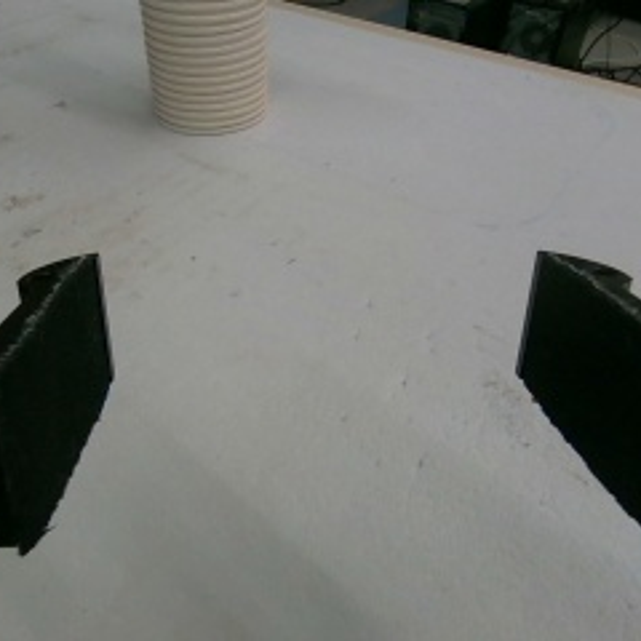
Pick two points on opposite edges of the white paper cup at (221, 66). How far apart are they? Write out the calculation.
True size ≈ 6.6 cm
Edges: (150, 66), (265, 66)
Size in the image = 265 − 150 = 115 px
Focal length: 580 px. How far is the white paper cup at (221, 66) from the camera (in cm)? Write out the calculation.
Distance from the camera = focal length × true size ÷ size in the image = 580 × 6.6 ÷ 115 = 33.3 cm
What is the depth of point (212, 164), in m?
0.32
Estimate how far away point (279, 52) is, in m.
0.44
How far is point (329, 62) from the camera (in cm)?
42.5
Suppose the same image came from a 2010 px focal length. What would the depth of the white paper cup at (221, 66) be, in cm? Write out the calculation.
Distance from the camera = focal length × true size ÷ size in the image = 2010 × 6.6 ÷ 115 = 115.4 cm
